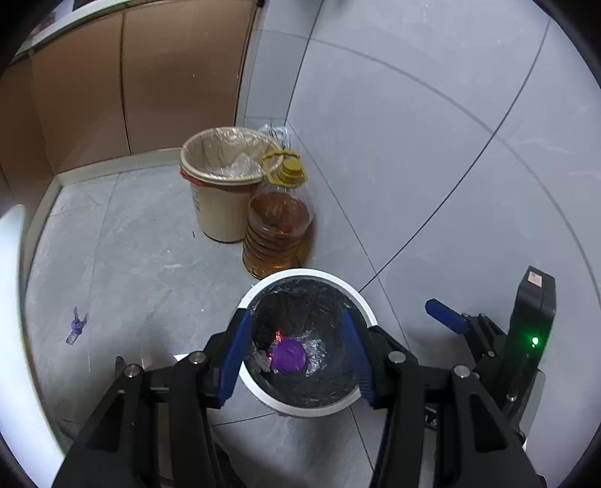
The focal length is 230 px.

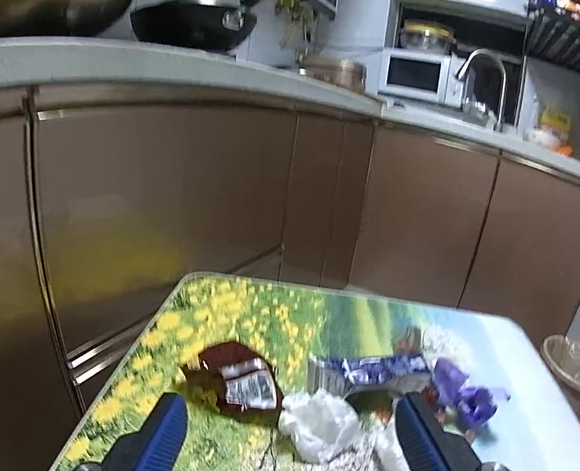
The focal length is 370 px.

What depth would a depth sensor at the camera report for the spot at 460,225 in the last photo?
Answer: 1.213 m
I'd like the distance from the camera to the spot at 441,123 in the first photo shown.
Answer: 0.216 m
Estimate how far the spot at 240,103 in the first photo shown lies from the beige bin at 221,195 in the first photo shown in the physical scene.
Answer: 0.439 m
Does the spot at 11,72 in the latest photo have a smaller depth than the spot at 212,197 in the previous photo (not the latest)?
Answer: yep
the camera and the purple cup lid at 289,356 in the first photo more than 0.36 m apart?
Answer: yep
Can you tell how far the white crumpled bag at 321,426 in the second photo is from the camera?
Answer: 0.289 m
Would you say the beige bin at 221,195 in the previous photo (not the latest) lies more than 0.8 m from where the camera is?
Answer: nope
